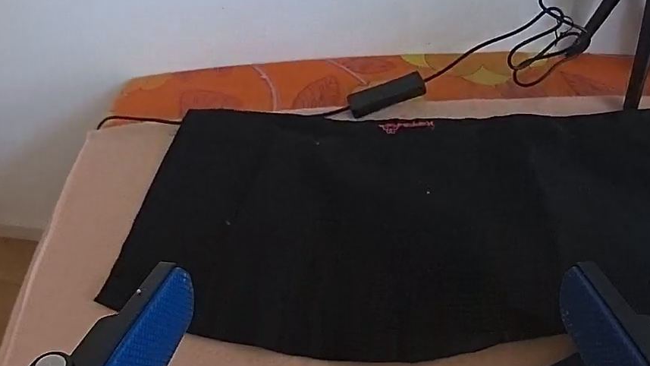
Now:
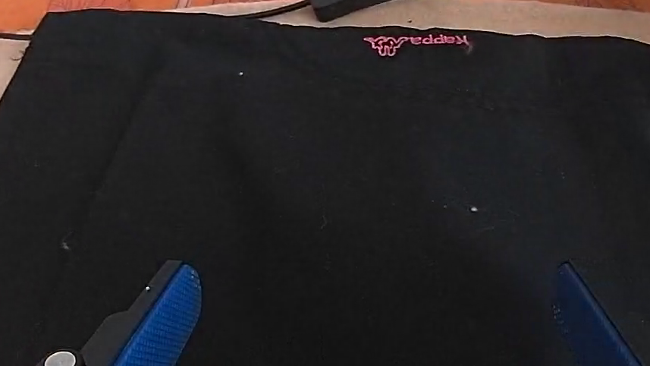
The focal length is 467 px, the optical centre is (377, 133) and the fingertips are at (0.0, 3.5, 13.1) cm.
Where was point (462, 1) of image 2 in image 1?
[432, 103]
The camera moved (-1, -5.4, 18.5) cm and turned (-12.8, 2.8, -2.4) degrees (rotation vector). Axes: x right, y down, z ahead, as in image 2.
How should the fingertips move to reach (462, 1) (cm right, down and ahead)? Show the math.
Match in image 1: (432, 103)
Lens distortion: small
With the camera's turn undone = (432, 103) rotated by (12.8, -2.8, 2.4) degrees = (414, -3)
Disparity in x = 414 − 462 = -48 px
Pixels from centre = 414 − 377 = 37 px
Depth = (focal length × move right − pixels from centre × move ahead) ÷ disparity = (467 × (-1) − 37 × 18.5) ÷ (-48) = (-467 − 684.5) ÷ (-48) = -1151.5 ÷ (-48) = 24.0 cm
Right of the camera ≈ 4.5 cm
Down from the camera ≈ -7.0 cm
Offset = (right, down, depth) − fingertips = (4.5, -7.0, 24.0) − (0.0, 3.5, 13.1) = (4.5, -10.5, 10.9) cm
Is that point where the fingertips would close? no
